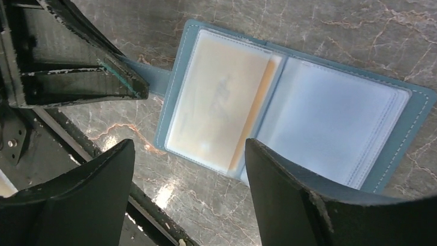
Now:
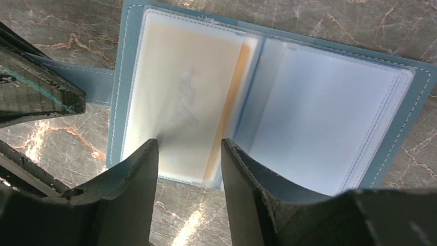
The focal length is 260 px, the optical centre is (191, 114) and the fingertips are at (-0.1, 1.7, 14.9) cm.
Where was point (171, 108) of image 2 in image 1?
[209, 104]
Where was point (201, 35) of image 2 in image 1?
[238, 50]
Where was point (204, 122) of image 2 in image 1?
[233, 119]
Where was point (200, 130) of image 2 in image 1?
[230, 126]
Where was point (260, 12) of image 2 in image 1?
[275, 37]
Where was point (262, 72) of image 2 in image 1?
[283, 83]
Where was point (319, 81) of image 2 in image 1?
[328, 94]
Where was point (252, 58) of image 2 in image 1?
[276, 71]
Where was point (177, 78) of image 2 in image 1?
[216, 81]
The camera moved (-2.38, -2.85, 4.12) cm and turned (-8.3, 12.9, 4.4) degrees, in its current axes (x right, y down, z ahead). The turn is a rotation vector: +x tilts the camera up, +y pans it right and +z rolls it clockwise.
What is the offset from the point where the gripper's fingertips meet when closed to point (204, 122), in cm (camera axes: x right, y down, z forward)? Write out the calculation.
Match in image 1: (233, 119)
Lens distortion: small
Without the rotation = (233, 119) rotated by (8.3, -12.9, -4.4) degrees = (173, 80)
Disparity in y = 80 - 122 = -42 px
Pixels from centre = 80 - 114 = -34 px
Depth = (focal length * move down - pixels from centre * move ahead) / disparity = (260 * (-2.85) - (-34) * 4.12) / (-42) = (-741 - (-140.08)) / (-42) = -600.92 / (-42) = 14.3 cm
Right of the camera = (x - centre x) * depth / focal length = (204 - 191) * 14.3 / 260 = 0.7 cm
Down from the camera = (y - centre y) * depth / focal length = (122 - 114) * 14.3 / 260 = 0.4 cm
From the fingertips = (right, down, depth) - fingertips = (0.7, 0.4, 14.3) - (-0.1, 1.7, 14.9) = (0.8, -1.3, -0.6) cm
Between the fingers? maybe
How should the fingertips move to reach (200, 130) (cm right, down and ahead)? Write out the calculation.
Match in image 1: (230, 126)
Lens distortion: small
Without the rotation = (230, 126) rotated by (8.3, -12.9, -4.4) degrees = (170, 87)
Disparity in y = 87 - 130 = -43 px
Pixels from centre = 87 - 114 = -27 px
Depth = (focal length * move down - pixels from centre * move ahead) / disparity = (260 * (-2.85) - (-27) * 4.12) / (-43) = (-741 - (-111.24)) / (-43) = -629.76 / (-43) = 14.6 cm
Right of the camera = (x - centre x) * depth / focal length = (200 - 191) * 14.6 / 260 = 0.5 cm
Down from the camera = (y - centre y) * depth / focal length = (130 - 114) * 14.6 / 260 = 0.9 cm
From the fingertips = (right, down, depth) - fingertips = (0.5, 0.9, 14.6) - (-0.1, 1.7, 14.9) = (0.6, -0.8, -0.3) cm
Between the fingers? yes
